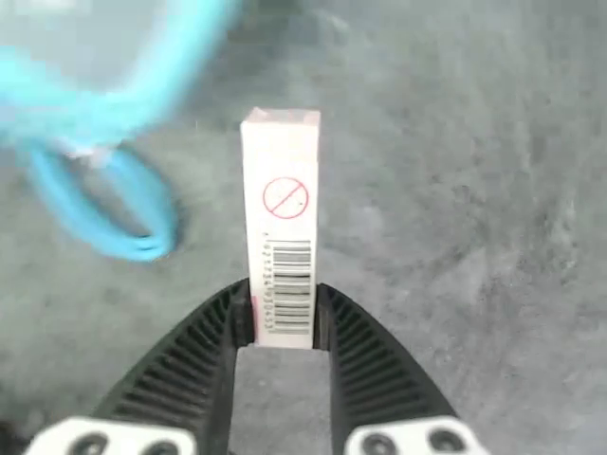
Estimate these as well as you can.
Could you estimate how far the slim white box located at (281,219) is from the camera? I need it in centimeters. Leave out the unit.
=> 10.7
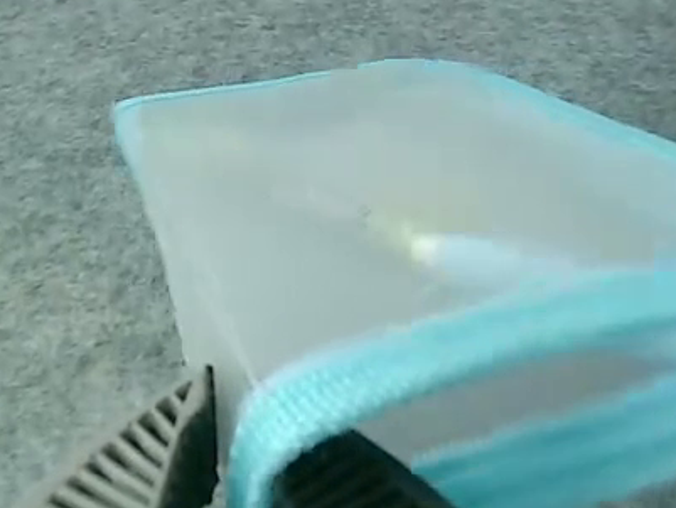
Could you estimate how far point (562,78) is from the camera? I need it in centimeters. Leave out the unit.
=> 32.6
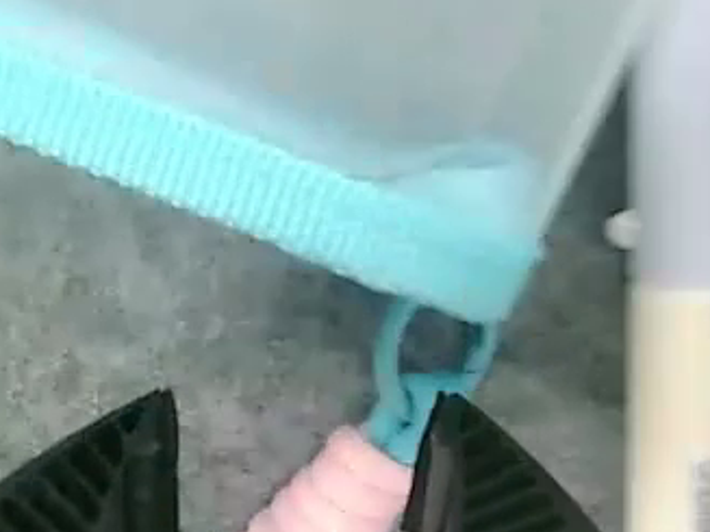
Could you estimate how far point (648,276) is from the camera? I need it in centimeters. Leave out the unit.
=> 13.6
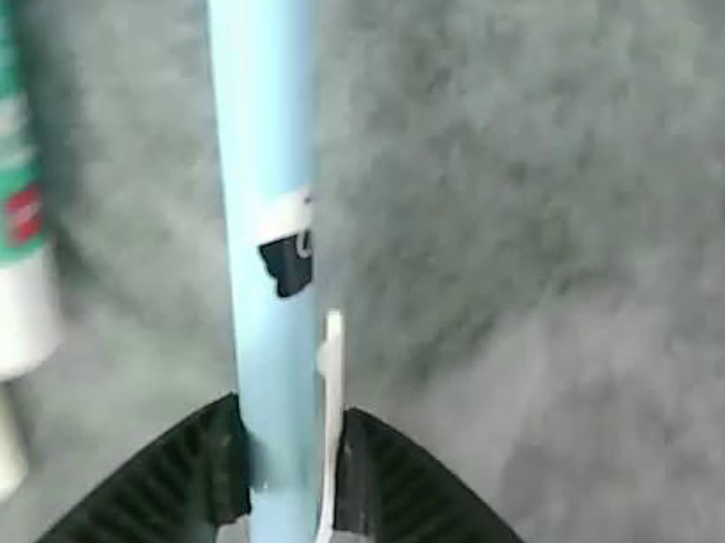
Could you estimate how far the light-blue pen located at (264,145) is from the camera? I need it in centimeters. Leave out the unit.
=> 9.8
